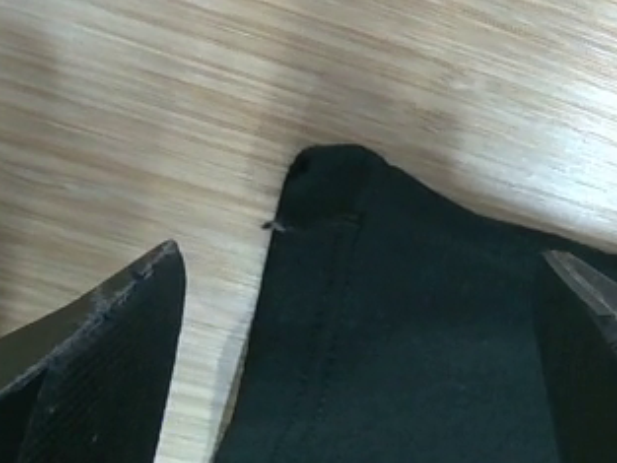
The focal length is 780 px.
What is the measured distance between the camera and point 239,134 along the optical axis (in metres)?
0.18

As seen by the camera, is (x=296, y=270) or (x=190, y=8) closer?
(x=190, y=8)

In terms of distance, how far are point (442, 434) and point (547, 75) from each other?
0.10 metres

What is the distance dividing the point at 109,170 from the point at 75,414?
9.2cm

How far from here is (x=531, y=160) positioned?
0.18 meters

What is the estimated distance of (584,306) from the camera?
0.12 m

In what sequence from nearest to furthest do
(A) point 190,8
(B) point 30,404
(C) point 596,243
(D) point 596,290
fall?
1. (B) point 30,404
2. (D) point 596,290
3. (A) point 190,8
4. (C) point 596,243

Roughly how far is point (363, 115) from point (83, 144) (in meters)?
0.06

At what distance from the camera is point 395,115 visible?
174 mm

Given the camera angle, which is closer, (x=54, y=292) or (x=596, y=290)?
(x=596, y=290)

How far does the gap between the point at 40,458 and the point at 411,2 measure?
118 mm

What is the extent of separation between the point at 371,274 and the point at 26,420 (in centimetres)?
11.6

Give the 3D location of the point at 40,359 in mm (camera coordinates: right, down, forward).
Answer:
(-31, 15, 94)

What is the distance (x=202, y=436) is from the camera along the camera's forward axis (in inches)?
8.19

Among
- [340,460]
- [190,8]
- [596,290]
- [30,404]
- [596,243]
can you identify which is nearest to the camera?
[30,404]

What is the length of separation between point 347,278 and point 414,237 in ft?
0.06

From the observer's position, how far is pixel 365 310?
0.633 feet

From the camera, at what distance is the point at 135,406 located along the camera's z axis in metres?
0.12

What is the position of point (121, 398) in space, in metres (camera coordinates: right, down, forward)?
(-0.026, 0.024, 0.115)

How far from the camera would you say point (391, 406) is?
204mm

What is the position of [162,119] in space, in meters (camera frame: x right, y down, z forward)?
(-0.032, -0.025, 0.175)

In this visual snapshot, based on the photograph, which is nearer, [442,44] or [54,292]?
[442,44]

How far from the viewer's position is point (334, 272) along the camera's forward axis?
0.19 meters
